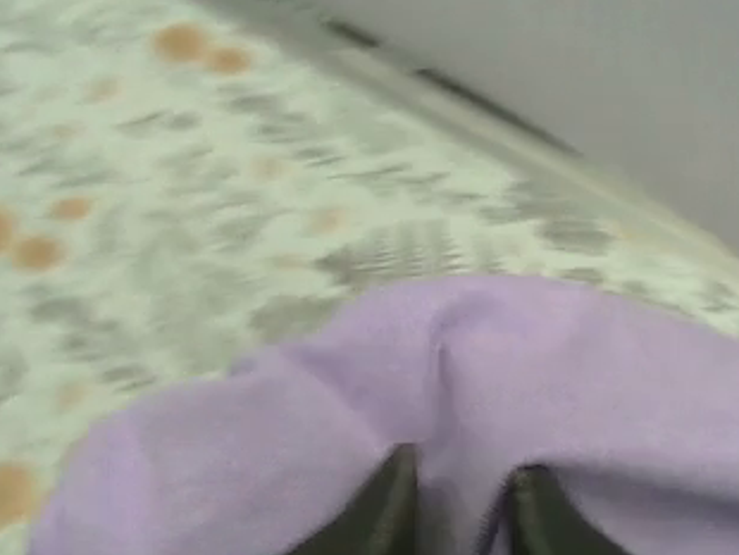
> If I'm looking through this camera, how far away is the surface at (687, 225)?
roughly 25.3 inches
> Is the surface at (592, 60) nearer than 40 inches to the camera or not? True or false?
true
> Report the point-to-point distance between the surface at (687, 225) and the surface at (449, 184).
roughly 6.7 inches
